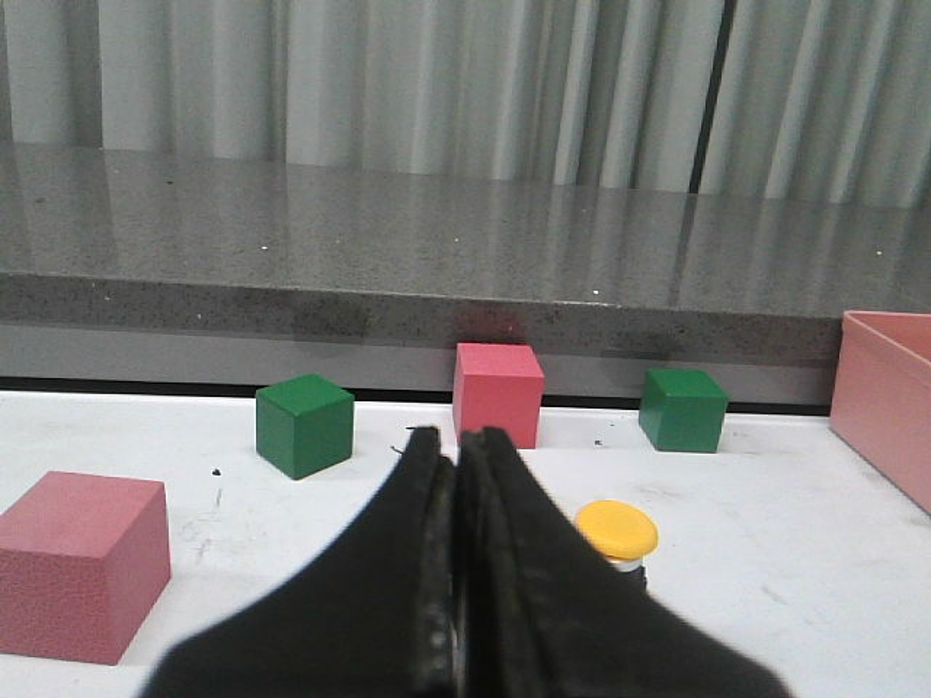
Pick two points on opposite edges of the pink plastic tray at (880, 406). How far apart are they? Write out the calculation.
Real size: about 13.1 cm
Edge pixels: (880, 313), (880, 470)
Apparent size = 470 - 313 = 157 px
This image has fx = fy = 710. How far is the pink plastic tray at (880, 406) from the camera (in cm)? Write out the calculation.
Depth = focal length * real size / apparent size = 710 * 13.1 / 157 = 59.2 cm
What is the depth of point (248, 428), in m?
0.53
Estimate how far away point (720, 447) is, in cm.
56.8
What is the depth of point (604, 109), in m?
1.19
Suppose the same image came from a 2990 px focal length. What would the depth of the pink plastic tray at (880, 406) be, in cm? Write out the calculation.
Depth = focal length * real size / apparent size = 2990 * 13.1 / 157 = 249.5 cm
